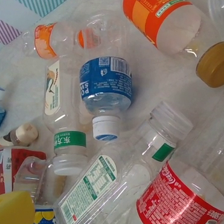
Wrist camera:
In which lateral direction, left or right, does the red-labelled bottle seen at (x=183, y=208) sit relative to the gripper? right
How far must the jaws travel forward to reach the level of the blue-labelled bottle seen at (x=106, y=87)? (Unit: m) 0.177 m
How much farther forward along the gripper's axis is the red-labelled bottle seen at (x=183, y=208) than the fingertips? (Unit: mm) 51 mm
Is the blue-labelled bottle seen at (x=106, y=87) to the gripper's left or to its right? left
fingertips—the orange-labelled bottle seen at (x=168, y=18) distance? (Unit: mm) 187 mm
